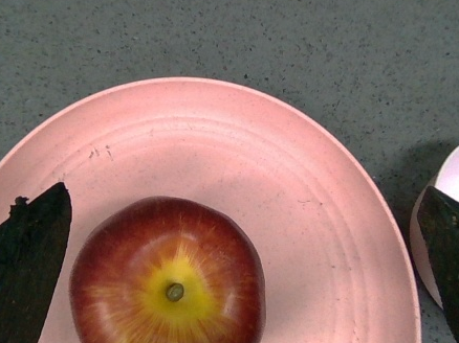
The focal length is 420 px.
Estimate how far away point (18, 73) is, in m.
0.270
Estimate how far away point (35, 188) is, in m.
0.220
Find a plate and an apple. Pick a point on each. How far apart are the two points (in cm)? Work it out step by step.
Plate: pixel (220, 144), depth ~ 24.6 cm
Apple: pixel (167, 277), depth ~ 15.0 cm
Difference across the image ~ 4.9 cm
Depth difference = 24.6 - 15.0 = 9.6 cm
Straight-line distance = sqrt(difference across the image**2 + depth difference**2) = sqrt(4.9**2 + 9.6**2) = 10.8 cm
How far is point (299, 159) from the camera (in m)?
0.242
